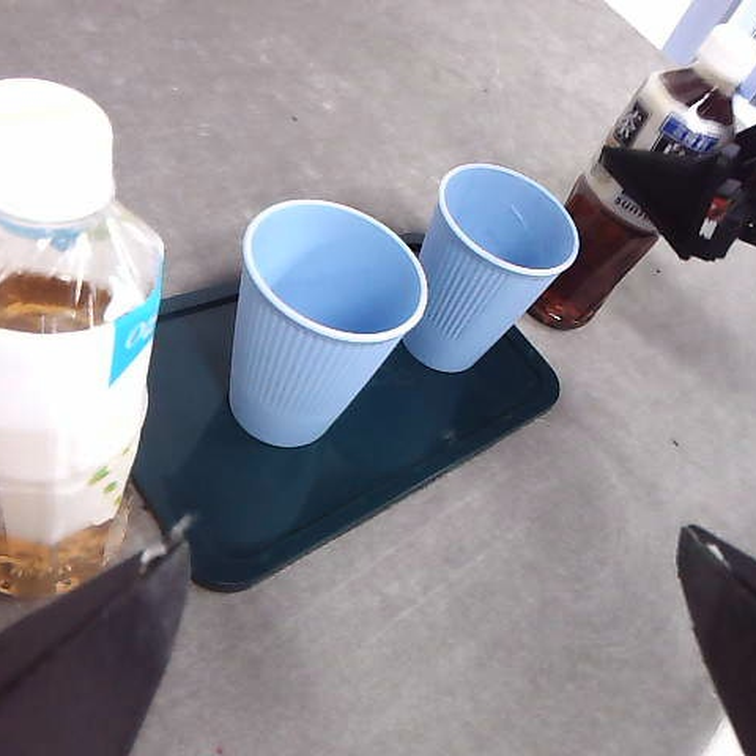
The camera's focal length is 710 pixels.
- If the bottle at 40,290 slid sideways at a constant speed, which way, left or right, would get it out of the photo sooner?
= left
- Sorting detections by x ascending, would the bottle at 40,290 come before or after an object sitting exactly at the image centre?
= before
